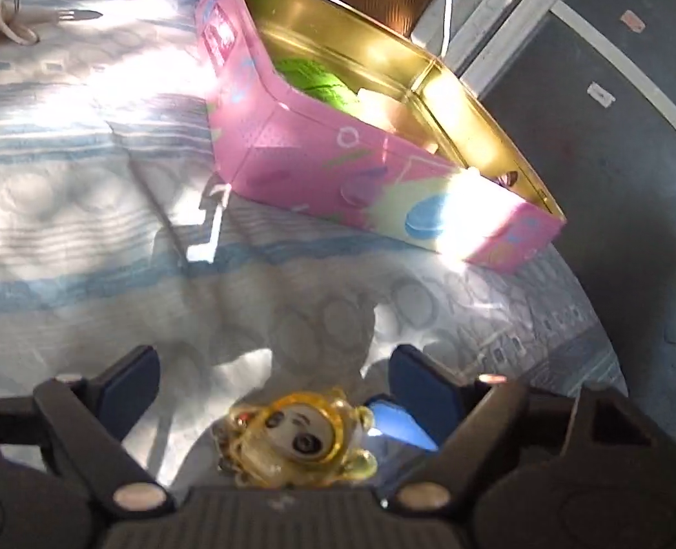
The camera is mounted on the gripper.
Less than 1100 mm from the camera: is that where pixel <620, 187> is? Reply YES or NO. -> YES.
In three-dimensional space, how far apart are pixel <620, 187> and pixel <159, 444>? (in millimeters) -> They're about 625 mm apart.
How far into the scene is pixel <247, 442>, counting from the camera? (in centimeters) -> 15.2 cm, roughly.
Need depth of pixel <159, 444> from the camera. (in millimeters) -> Pixel <159, 444> sits about 149 mm away.
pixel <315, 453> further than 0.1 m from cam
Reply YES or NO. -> YES.
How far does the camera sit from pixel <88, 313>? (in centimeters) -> It's 16.2 cm away.
